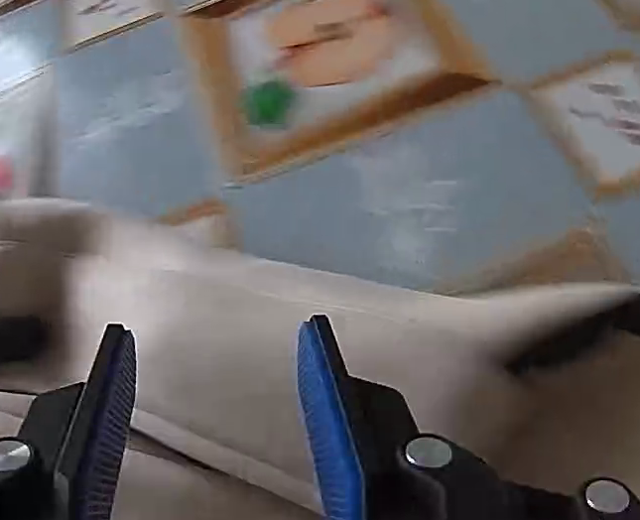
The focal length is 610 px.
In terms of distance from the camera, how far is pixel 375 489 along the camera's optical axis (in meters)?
0.080

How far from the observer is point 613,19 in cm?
27.0

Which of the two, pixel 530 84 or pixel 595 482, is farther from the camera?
pixel 530 84

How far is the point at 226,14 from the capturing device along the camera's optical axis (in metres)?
0.311

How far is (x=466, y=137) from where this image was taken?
25.0 cm

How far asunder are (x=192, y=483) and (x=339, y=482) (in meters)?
0.106

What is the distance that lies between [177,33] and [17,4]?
0.483 ft

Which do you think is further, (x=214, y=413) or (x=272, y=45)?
(x=272, y=45)

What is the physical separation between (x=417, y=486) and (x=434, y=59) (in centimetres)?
23.4

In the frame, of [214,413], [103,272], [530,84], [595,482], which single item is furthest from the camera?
[530,84]

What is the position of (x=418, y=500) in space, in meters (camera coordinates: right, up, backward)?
(0.014, -0.033, -0.079)

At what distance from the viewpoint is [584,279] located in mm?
213

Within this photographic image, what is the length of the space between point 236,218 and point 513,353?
5.00 inches

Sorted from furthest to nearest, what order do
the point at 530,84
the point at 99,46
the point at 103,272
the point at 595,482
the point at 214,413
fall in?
the point at 99,46
the point at 530,84
the point at 103,272
the point at 214,413
the point at 595,482

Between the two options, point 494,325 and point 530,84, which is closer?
point 494,325

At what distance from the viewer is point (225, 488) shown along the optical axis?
17.5cm

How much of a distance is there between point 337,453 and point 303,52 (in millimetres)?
238

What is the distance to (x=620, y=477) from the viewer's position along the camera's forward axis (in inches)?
6.65

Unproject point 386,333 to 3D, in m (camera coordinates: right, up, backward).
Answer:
(0.020, -0.022, -0.179)

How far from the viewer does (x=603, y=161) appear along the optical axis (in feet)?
0.770

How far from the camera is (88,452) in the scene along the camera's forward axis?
81mm

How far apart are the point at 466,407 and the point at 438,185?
0.335ft

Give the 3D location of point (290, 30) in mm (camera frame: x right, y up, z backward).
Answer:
(-13, 117, -297)
